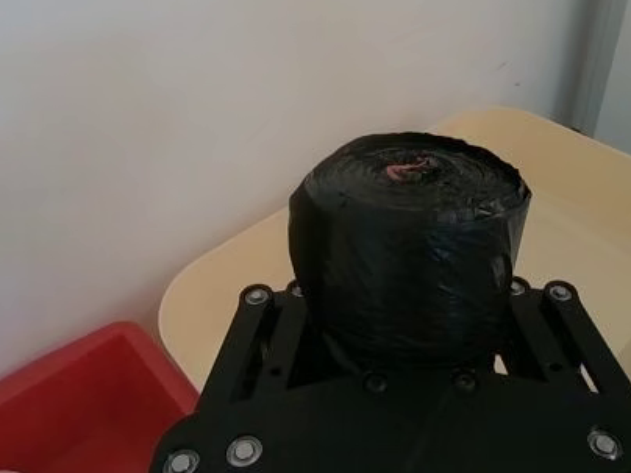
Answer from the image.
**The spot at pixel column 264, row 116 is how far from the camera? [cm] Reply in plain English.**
The spot at pixel column 264, row 116 appears at a camera distance of 39.9 centimeters.

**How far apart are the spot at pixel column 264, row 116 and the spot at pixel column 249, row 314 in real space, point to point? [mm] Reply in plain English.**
The spot at pixel column 264, row 116 and the spot at pixel column 249, row 314 sit about 270 millimeters from each other.

